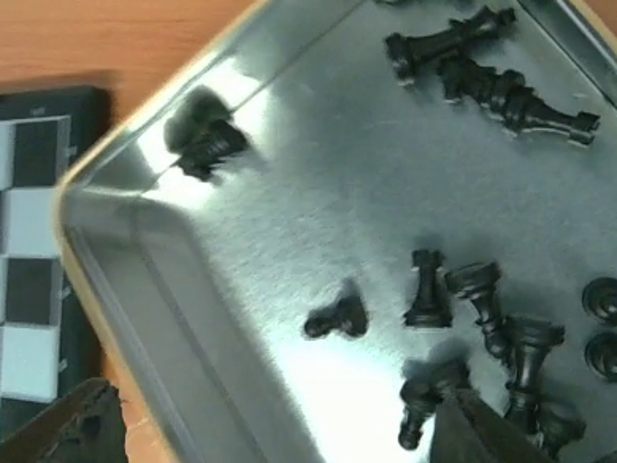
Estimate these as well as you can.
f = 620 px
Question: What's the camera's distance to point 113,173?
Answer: 23.9 cm.

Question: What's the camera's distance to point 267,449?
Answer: 25.1 cm.

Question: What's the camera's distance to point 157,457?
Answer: 27.2 cm.

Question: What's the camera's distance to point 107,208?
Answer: 25.1 cm.

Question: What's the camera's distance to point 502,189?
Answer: 22.6 cm.

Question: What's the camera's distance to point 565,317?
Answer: 21.6 cm.

